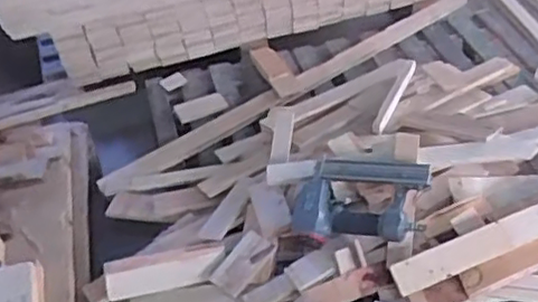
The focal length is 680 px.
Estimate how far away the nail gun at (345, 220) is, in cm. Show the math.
Endpoints: (303, 182), (428, 186)
Actual span: about 22.2 cm
Span in the image = sqrt((428 - 303)^2 + (186 - 182)^2) = 125 px
Distance from the camera = focal length * actual span / span in the image = 680 * 22.2 / 125 = 120.8 cm
